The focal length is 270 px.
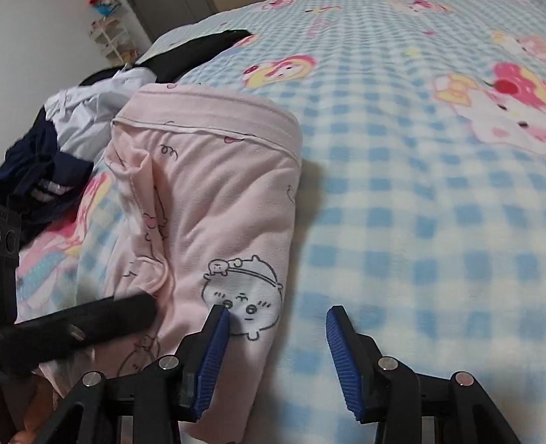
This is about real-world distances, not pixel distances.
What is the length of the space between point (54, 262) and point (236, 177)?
0.697 feet

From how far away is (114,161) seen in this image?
138 millimetres

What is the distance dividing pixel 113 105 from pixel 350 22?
1.628 feet

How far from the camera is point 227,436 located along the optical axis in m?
0.088

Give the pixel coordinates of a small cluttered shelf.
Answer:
(110,33)

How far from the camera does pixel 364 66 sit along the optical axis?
27.1 centimetres

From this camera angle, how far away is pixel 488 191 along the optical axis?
0.118 meters

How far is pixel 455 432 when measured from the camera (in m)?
0.039

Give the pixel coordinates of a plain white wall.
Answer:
(15, 47)

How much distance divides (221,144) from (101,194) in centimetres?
18.9

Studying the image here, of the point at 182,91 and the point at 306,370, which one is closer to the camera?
the point at 306,370

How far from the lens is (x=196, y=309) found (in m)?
0.120

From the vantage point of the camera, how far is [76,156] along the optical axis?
0.289 meters

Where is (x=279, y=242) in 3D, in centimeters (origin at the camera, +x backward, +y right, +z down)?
(-12.9, 0.3, 1.0)

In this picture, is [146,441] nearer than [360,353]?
Yes

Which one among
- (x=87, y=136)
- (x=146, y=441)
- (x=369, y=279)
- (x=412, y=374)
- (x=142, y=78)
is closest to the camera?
(x=146, y=441)

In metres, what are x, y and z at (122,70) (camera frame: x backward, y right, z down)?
(-0.431, -0.313, -0.326)

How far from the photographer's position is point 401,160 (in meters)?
0.163

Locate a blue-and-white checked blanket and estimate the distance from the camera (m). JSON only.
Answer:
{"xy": [449, 230], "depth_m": 0.118}

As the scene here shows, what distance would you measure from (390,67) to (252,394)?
337mm
